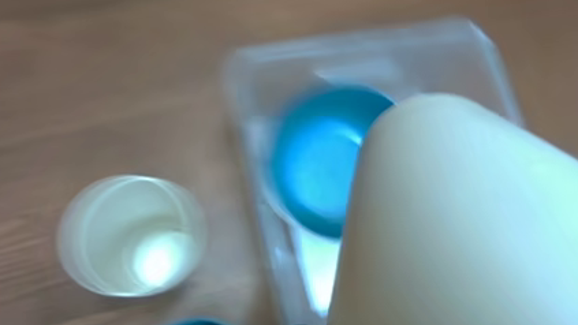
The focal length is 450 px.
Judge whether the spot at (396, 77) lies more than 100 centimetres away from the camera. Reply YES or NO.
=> NO.
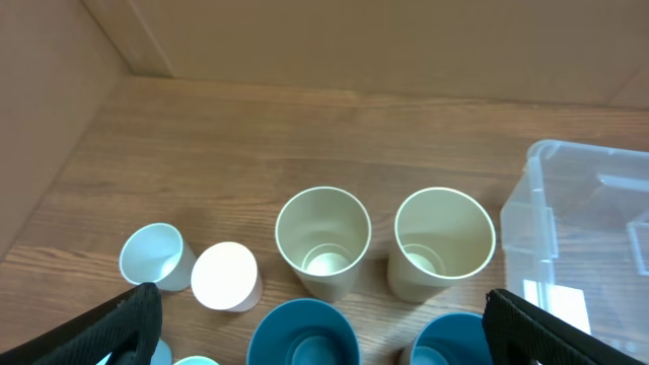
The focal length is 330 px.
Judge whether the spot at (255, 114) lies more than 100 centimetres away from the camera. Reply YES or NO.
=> NO.
